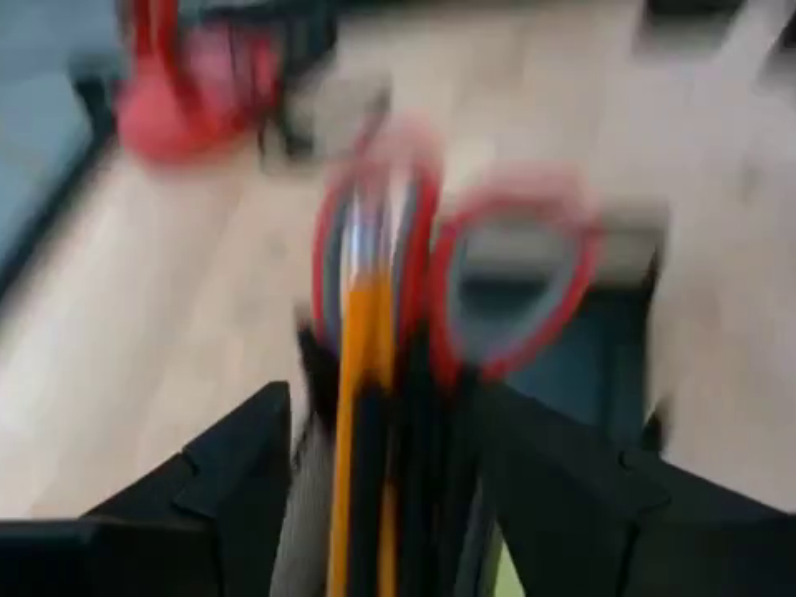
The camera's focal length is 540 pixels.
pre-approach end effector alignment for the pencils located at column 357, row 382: left by 0.4 centimeters / up by 0.3 centimeters
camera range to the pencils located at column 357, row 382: 10.8 centimeters
